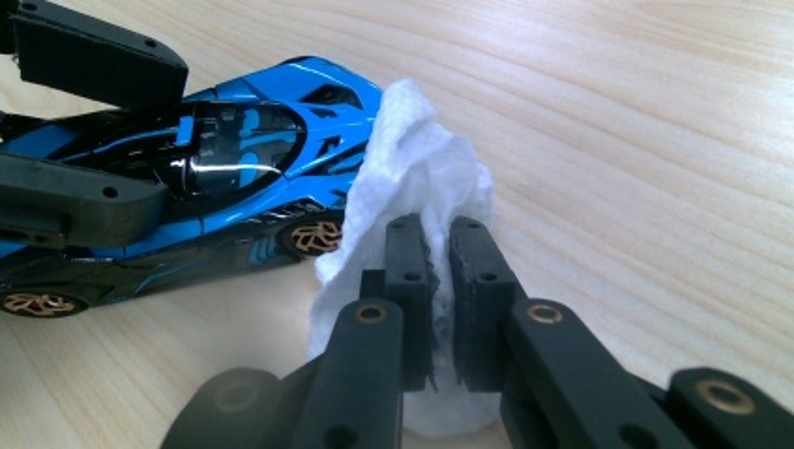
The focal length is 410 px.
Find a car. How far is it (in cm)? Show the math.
Position in the image: (249, 154)
Edges: (170, 109), (208, 277)
Span in the image = √((208 - 170)² + (277 - 109)²) = 172 px
Physical span ≈ 5.3 cm
Depth = focal length × physical span / span in the image = 410 × 5.3 / 172 = 12.6 cm
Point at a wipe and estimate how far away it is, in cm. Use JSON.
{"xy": [422, 176], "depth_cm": 8.1}
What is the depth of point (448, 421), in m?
0.085
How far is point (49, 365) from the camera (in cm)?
12.5
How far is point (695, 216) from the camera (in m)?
0.112
